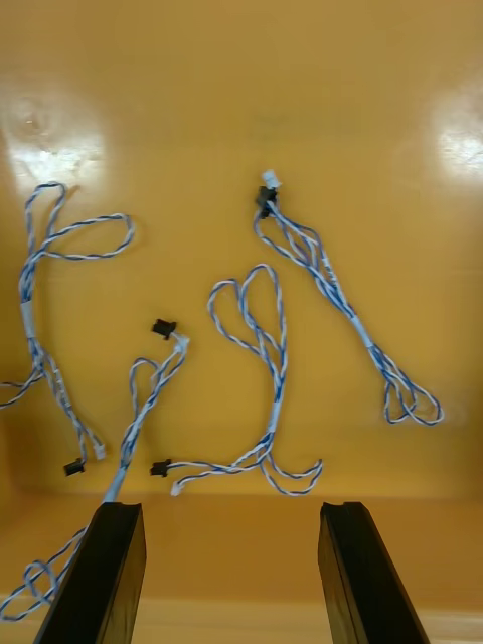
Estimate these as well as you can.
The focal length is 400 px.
Checking: how far is the spot at pixel 453,174 from my camera right now, in centimetres?
=> I'd say 18.0 cm.
Checking: how far is the spot at pixel 206,196 from my camera right now, in centimetres?
=> I'd say 19.0 cm.
Checking: how far is the spot at pixel 159,342 from my camera right now, in centimetres?
=> I'd say 21.2 cm.
Checking: how far is the spot at pixel 460,343 from my camera right now, in centimetres?
=> I'd say 20.2 cm.
Checking: how far is the spot at pixel 264,144 from my camera right now, in centimetres?
=> I'd say 18.1 cm.
Checking: how far is the spot at pixel 143,60 from my camera right now, in centimetres?
=> I'd say 17.6 cm.
Find out if the spot at pixel 251,44 is farther than 35 cm from the camera
Reply YES or NO.
=> NO
